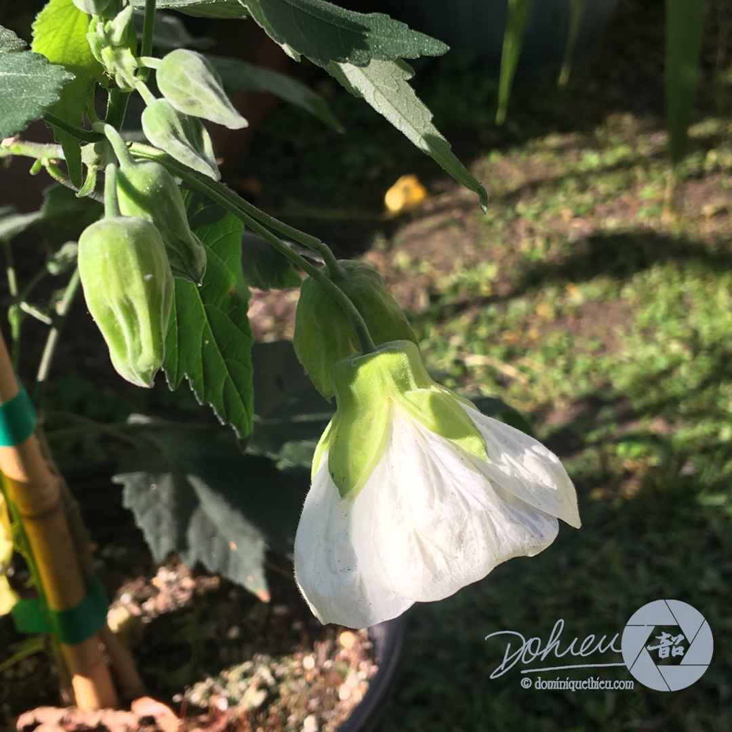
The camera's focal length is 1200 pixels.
> I'm about to grab the drooping white bloom. How wide is it?
A: 15 centimeters
B: 8 centimeters
C: 26 centimeters
D: 5 centimeters
D
> How far is the plant stem near [271, 237] from where the picture was taken?
A: 7 centimeters
B: 13 centimeters
C: 4 centimeters
D: 23 centimeters
D
> camera to the green leaf near [213, 322] distance pls
A: 28 centimeters
B: 54 centimeters
C: 213 centimeters
D: 108 centimeters
A
